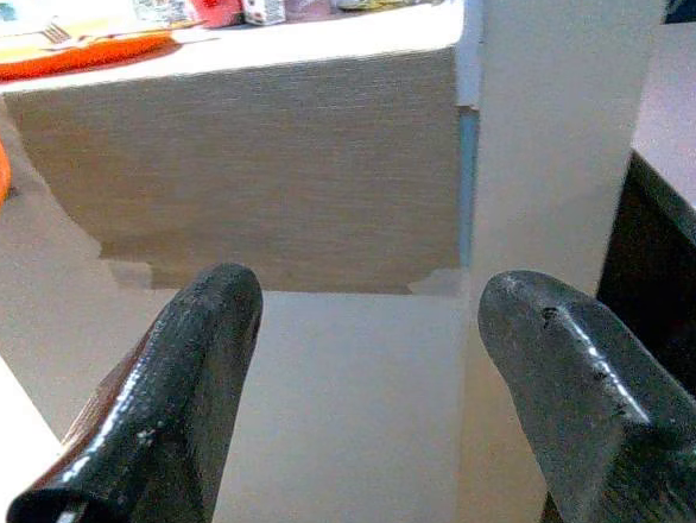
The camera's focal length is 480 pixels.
Prompt: Using depth, how far is the surface at (584,489) from the surface at (681,184)?
Response: 25 cm

Prompt: Using depth, how far is the surface at (450,188) from the surface at (305,265)?
Response: 12 cm

Prompt: Using depth, how far is the surface at (193,259) from the surface at (157,436)?
Response: 35 cm

Prompt: Between the surface at (193,259) and the surface at (157,436), what's closest to the camera?
Response: The surface at (157,436)

Prompt: Is the distance from the camera to the surface at (681,184) greater than the distance to the surface at (328,243)?
Response: No

